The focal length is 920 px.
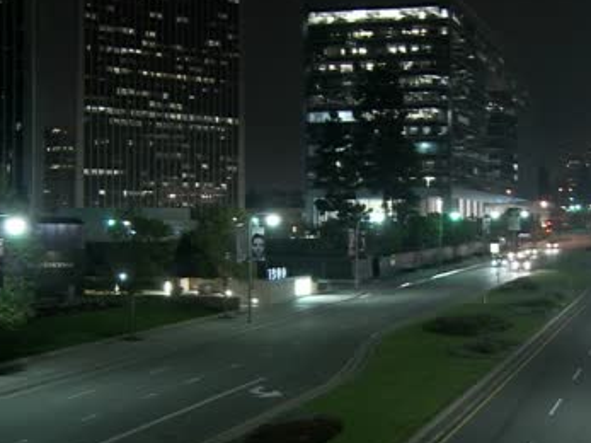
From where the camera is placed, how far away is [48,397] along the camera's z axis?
35.7 metres

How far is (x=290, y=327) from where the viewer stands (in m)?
57.4

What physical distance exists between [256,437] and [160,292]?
4855cm

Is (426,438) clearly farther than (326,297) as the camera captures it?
No

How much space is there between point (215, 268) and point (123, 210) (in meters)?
7.75

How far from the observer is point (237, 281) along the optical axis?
70461 mm

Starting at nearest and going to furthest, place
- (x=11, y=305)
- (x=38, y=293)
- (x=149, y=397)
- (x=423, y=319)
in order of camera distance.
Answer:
(x=149, y=397) < (x=11, y=305) < (x=423, y=319) < (x=38, y=293)

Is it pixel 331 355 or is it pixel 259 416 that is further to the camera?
pixel 331 355

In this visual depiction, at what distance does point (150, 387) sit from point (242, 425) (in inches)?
368

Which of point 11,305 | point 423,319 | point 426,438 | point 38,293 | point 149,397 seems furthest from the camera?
point 38,293

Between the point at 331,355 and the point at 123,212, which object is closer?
the point at 331,355

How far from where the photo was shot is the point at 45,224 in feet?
260

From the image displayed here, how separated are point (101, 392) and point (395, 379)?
450 inches

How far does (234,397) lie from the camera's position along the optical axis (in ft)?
112

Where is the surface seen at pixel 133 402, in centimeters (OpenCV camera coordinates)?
(-573, 646, 3378)

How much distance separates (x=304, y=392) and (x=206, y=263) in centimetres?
3720

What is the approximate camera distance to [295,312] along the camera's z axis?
66019 millimetres

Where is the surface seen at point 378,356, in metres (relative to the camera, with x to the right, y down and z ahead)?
(3.92, 6.36, 43.36)

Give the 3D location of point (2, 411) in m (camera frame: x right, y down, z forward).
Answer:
(-10.06, 6.55, 33.15)

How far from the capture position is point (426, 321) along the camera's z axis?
189ft

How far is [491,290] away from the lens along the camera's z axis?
251 ft

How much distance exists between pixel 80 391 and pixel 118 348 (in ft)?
40.0

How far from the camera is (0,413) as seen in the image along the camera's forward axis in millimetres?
32834
